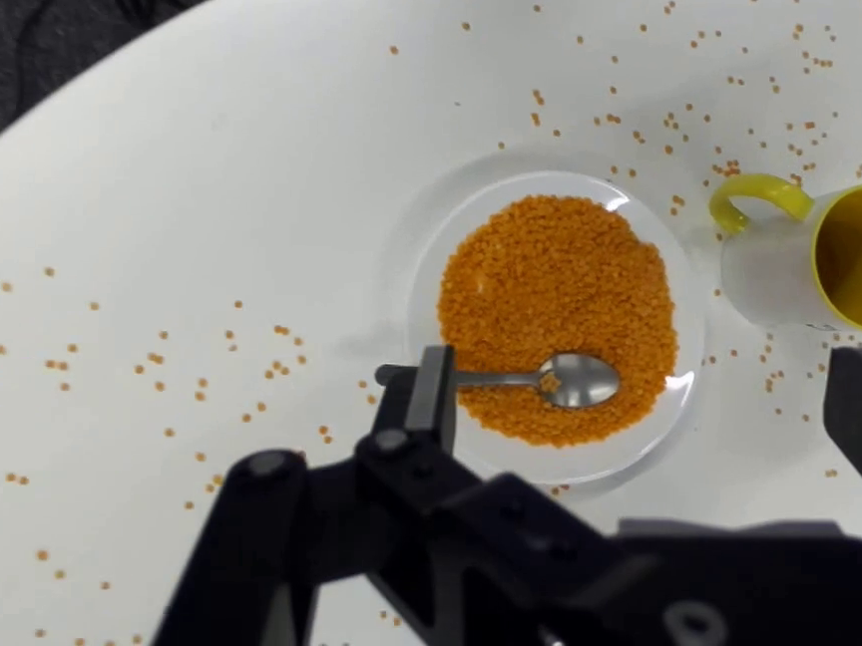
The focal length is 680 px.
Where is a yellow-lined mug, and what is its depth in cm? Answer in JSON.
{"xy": [797, 263], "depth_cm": 37.2}
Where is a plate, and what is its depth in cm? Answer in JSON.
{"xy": [575, 465], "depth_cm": 41.2}
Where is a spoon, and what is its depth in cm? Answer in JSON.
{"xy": [578, 381], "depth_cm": 41.5}
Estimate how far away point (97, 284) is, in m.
0.375
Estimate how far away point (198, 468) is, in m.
0.380
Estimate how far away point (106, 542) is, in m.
0.369
